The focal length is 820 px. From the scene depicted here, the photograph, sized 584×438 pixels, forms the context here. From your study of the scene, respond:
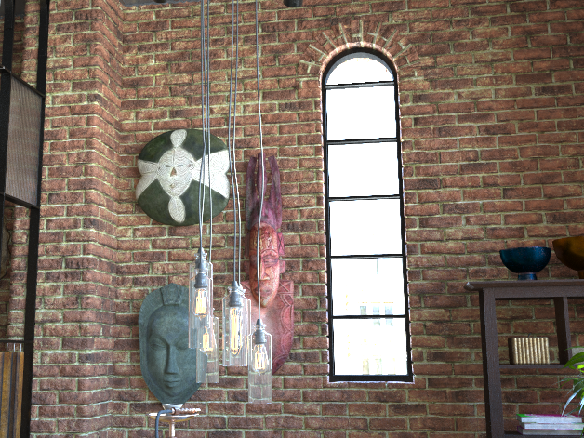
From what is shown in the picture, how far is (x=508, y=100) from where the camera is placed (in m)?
4.24

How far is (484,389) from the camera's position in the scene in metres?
3.94

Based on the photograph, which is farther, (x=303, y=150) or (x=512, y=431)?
(x=303, y=150)

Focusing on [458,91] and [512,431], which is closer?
[512,431]

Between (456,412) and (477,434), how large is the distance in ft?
0.45

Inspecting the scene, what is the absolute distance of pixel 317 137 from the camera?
4.34 metres

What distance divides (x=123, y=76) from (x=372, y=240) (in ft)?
5.44

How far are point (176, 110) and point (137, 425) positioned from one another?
5.51 feet

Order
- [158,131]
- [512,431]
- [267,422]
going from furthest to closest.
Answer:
[158,131] > [267,422] > [512,431]

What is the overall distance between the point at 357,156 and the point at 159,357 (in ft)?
4.85

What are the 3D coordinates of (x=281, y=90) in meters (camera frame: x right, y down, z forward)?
(-0.06, -0.69, 4.40)

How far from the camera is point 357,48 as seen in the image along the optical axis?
4.48m

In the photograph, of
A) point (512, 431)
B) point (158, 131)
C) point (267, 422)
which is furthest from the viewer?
point (158, 131)

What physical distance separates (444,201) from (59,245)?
195 centimetres

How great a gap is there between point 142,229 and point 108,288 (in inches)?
14.7

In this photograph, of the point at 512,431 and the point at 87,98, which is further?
the point at 87,98

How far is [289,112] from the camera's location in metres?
4.39

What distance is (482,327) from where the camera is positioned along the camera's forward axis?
3982mm

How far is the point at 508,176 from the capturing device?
13.7 feet

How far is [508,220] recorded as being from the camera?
4.15 meters

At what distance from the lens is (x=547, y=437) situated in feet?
12.0

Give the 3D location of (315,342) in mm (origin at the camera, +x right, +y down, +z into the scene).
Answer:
(117, 619, 4180)

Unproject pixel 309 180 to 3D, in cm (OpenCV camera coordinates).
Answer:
(9, -20, 431)
